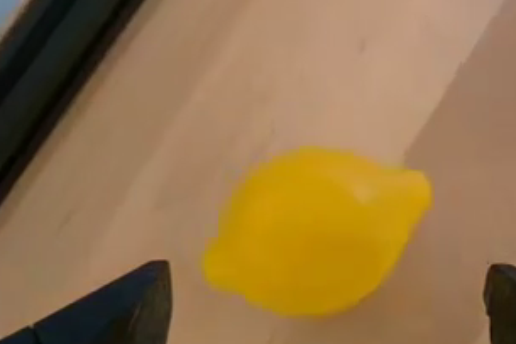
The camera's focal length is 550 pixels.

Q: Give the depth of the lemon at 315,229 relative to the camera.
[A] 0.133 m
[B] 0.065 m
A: A
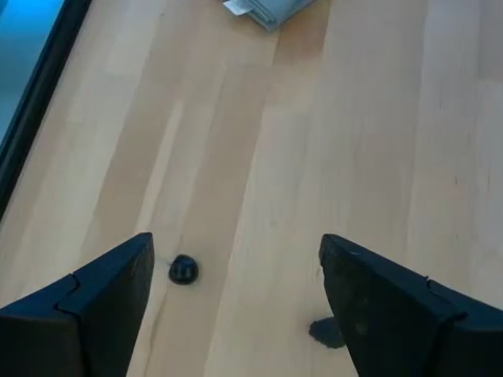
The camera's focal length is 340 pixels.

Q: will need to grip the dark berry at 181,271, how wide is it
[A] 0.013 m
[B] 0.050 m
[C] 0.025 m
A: C
